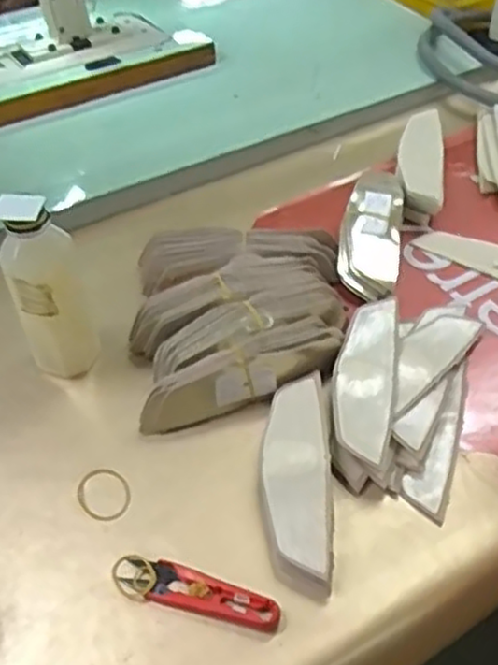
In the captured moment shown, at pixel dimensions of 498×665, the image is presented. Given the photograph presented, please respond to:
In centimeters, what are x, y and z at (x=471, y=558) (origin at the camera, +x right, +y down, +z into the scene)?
(16.2, 16.4, 51.5)

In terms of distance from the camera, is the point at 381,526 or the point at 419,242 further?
the point at 419,242

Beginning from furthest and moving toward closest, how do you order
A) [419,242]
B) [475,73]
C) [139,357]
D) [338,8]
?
[338,8], [475,73], [419,242], [139,357]

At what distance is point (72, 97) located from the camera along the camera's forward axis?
0.87 metres

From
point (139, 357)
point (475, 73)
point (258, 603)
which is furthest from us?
point (475, 73)

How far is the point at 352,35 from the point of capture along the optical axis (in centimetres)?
96.6

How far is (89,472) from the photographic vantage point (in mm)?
568

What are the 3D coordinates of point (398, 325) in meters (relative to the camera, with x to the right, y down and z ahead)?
(0.132, -0.006, 0.631)

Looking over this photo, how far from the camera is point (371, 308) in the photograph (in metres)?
0.64

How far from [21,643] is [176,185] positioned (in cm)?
49.1

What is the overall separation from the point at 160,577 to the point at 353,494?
0.16 meters

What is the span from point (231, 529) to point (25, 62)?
69.2 cm

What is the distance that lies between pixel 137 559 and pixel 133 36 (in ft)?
2.29

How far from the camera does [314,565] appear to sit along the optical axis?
49.8 centimetres

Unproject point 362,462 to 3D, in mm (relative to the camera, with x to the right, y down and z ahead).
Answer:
(88, 101, 553)

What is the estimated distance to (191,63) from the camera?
0.92 m

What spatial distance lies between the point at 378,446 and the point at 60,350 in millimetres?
285

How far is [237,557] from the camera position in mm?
530

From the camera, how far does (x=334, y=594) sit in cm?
50.0

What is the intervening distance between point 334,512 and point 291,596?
0.07 meters

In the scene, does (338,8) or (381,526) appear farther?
(338,8)

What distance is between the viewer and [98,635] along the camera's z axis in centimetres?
48.8

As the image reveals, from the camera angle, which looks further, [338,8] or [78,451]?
[338,8]
